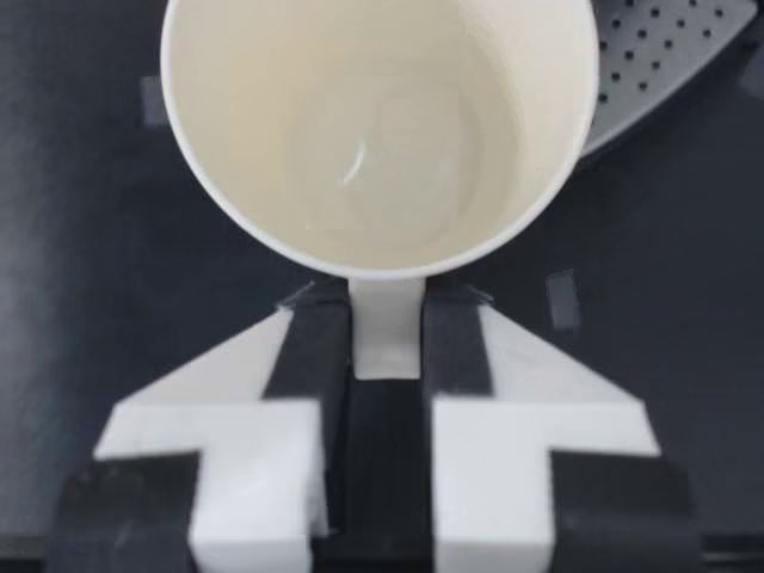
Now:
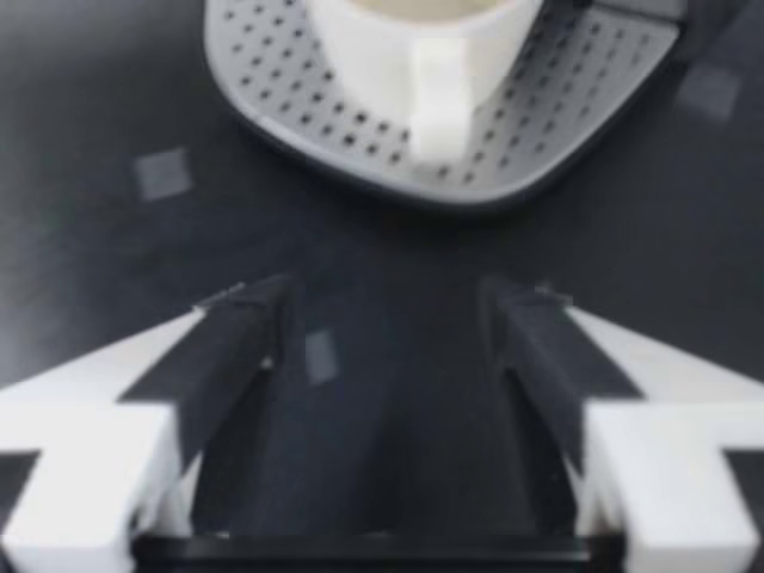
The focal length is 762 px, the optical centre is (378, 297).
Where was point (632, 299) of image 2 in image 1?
[648, 313]
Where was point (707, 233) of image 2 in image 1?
[738, 252]
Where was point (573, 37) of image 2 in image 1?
[629, 19]
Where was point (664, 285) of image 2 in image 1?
[684, 303]
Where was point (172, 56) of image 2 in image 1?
out of view
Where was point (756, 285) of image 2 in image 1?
out of view
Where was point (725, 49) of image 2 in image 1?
out of view
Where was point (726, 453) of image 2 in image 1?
on the gripper
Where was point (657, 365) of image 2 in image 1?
on the gripper
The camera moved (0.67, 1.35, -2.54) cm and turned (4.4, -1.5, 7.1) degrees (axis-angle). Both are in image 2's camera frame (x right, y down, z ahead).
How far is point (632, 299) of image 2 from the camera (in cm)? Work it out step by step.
Same point in image 1: (648, 313)
Lens distortion: small
With the camera's turn undone = (648, 313) rotated by (-4.4, 1.5, -7.1) degrees = (675, 337)
Parallax in x = 675 - 632 = 43 px
Pixels from centre = 675 - 378 = 297 px
Depth = (focal length × move right - pixels from centre × move ahead) / parallax = (762 × 0.67 - 297 × (-2.54)) / 43 = (510.54 - (-754.38)) / 43 = 1264.92 / 43 = 29.4 cm
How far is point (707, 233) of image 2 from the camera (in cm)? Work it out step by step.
Same point in image 1: (738, 252)
Lens distortion: small
With the camera's turn undone = (738, 252) rotated by (-4.4, 1.5, -7.1) degrees = (756, 264)
Parallax in x = 756 - 707 = 49 px
Pixels from centre = 756 - 378 = 378 px
Depth = (focal length × move right - pixels from centre × move ahead) / parallax = (762 × 0.67 - 378 × (-2.54)) / 49 = (510.54 - (-960.12)) / 49 = 1470.66 / 49 = 30.0 cm
